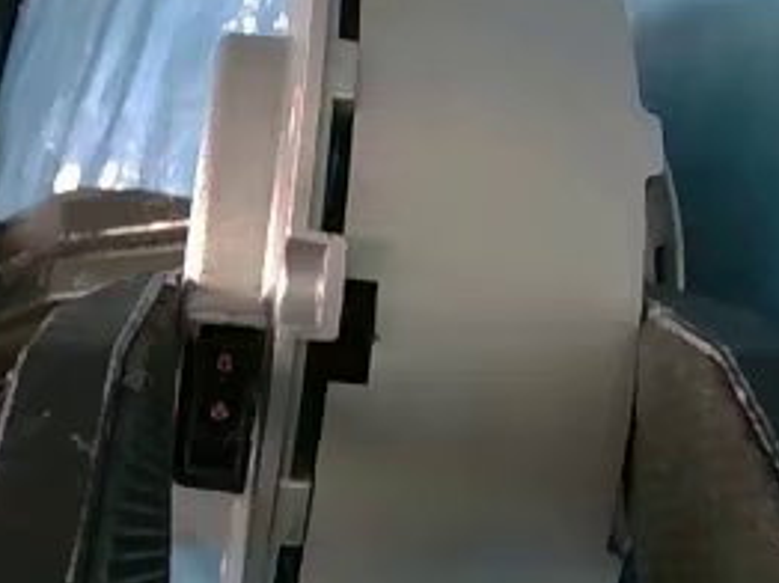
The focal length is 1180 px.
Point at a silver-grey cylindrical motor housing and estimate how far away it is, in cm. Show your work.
Position in the image: (459, 352)
Edges: (194, 308), (635, 356)
Apparent size = sqrt((635 - 194)^2 + (356 - 308)^2) = 444 px
Actual size: about 3.8 cm
Distance = focal length * actual size / apparent size = 1180 * 3.8 / 444 = 10.1 cm
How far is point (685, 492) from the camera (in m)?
0.087
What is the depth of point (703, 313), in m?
0.095
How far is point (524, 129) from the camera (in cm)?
10.7
